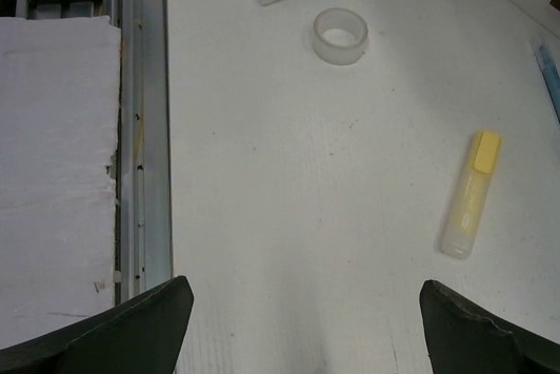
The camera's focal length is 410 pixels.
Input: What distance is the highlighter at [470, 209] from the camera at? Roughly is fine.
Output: 33 cm or so.
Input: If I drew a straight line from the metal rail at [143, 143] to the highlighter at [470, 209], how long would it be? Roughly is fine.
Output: They're about 28 cm apart.
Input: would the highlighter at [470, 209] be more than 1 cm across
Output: yes
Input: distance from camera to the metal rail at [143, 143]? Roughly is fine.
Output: Roughly 36 cm from the viewpoint.
